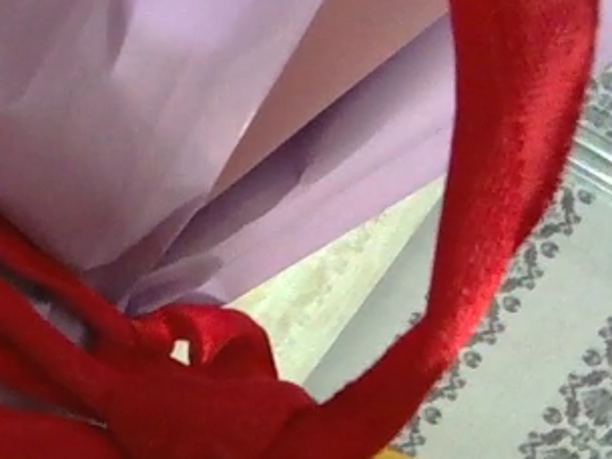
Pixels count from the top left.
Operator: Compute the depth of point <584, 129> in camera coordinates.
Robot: The camera is separated from point <584, 129> by 72.6 cm.
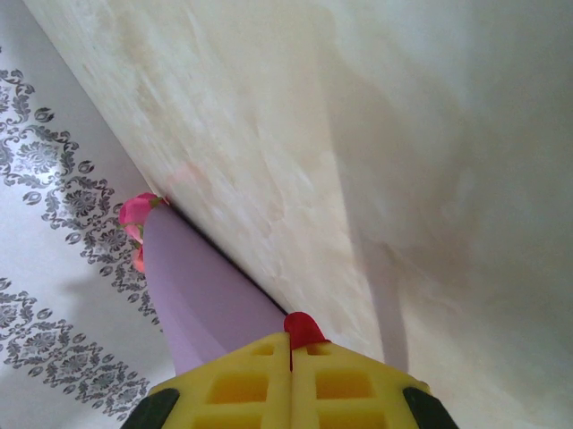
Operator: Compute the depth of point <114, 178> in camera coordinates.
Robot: The camera is separated from point <114, 178> by 37.6 cm.
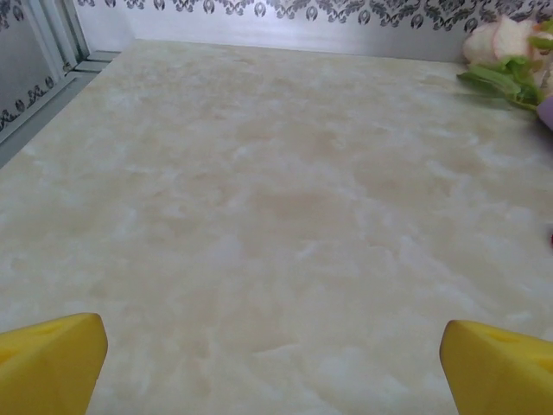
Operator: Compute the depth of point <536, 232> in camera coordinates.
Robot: The camera is separated from point <536, 232> by 22.2 cm.
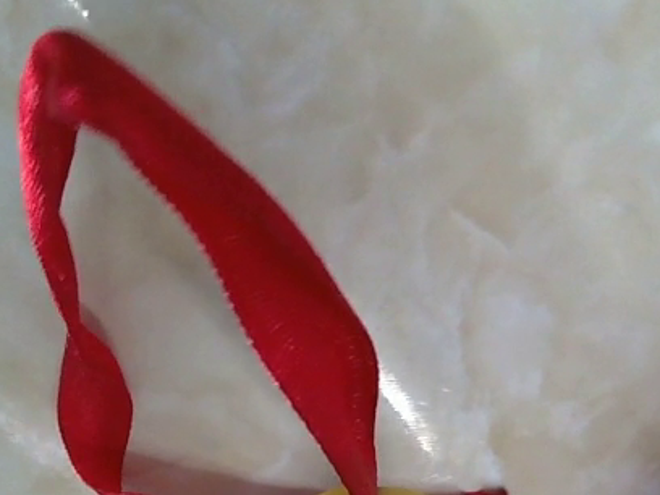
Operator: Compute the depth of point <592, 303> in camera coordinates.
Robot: The camera is separated from point <592, 303> by 18.7 cm.
